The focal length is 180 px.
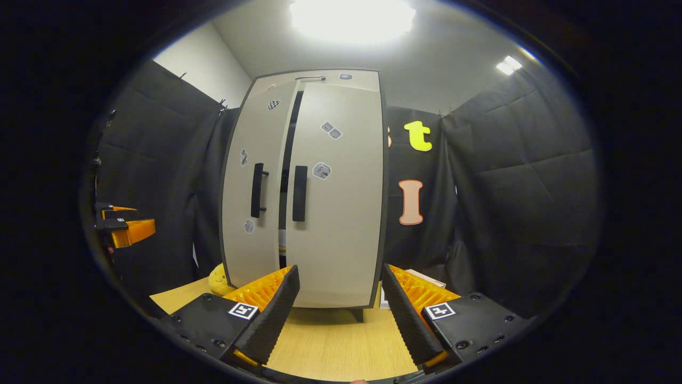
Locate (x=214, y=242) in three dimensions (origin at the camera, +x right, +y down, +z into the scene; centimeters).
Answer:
(-89.2, 36.5, 90.7)

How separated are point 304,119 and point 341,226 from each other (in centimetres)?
31.8

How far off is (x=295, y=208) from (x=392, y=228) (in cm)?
79.7

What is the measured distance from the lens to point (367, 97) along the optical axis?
17.53 inches

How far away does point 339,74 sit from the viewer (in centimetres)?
49.6

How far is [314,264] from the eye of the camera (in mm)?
382

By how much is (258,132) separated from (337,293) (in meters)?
0.555

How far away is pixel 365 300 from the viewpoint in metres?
0.409

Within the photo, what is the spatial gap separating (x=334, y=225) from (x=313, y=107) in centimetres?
35.1

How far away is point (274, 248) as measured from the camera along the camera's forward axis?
0.367 metres

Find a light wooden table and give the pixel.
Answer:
(330,342)

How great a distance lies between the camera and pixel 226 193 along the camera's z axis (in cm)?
44.9

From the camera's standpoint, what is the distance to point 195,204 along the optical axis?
0.884 metres

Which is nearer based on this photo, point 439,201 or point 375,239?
point 375,239

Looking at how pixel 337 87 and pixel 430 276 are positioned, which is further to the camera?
pixel 430 276

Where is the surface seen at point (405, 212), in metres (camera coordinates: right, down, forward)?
(0.398, 0.116, 1.015)

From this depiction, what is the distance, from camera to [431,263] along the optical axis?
962mm

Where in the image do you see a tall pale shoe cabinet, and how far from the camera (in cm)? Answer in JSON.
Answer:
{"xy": [309, 186], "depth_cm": 38.3}
